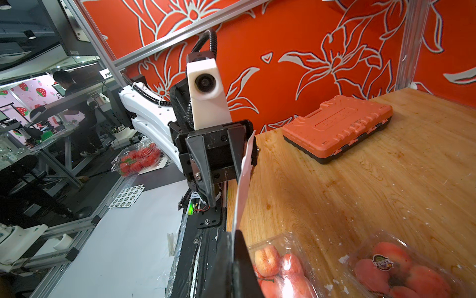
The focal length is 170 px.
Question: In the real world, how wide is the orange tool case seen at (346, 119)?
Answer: 27.3 centimetres wide.

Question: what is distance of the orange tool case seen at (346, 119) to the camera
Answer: I'd estimate 50.7 centimetres.

